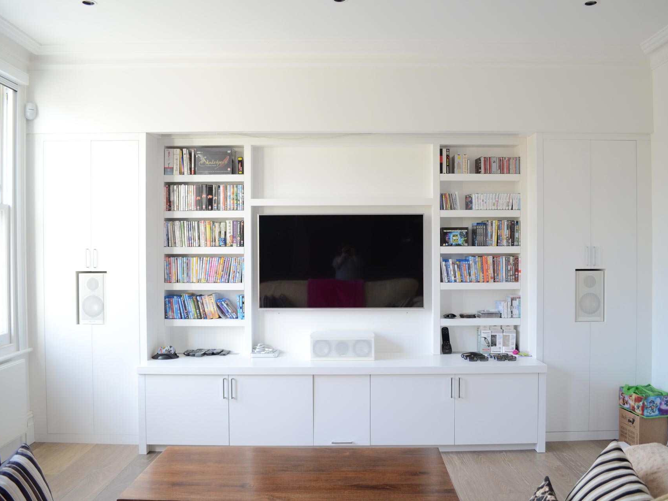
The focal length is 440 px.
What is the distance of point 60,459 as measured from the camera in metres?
3.11

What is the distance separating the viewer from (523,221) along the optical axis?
3.49 metres

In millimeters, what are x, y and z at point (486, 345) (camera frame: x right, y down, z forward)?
(1241, 771, 3518)

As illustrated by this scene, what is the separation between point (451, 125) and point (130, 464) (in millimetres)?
3374

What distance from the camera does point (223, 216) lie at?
11.6ft

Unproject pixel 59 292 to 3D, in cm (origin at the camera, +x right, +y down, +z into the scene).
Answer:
(-211, 32, 339)

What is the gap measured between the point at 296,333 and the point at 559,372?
2.10 metres

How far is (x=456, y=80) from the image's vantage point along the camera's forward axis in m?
3.32

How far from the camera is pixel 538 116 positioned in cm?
331

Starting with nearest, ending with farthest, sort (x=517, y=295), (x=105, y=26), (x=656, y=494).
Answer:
(x=656, y=494) → (x=105, y=26) → (x=517, y=295)

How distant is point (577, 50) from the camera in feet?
10.7

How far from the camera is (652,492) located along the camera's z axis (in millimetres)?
1331

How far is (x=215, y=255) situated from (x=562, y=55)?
3.16 meters

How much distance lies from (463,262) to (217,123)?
2.23 metres

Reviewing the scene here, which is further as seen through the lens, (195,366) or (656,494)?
(195,366)

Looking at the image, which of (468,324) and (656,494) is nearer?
(656,494)

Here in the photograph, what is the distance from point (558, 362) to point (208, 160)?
3.19 meters

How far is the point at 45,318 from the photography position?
3.40 meters

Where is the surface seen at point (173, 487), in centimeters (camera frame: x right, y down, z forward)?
(-68, 100, 186)

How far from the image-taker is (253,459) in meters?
2.11

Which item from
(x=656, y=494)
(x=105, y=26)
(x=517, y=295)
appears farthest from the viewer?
(x=517, y=295)

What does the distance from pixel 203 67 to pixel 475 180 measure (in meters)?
2.30
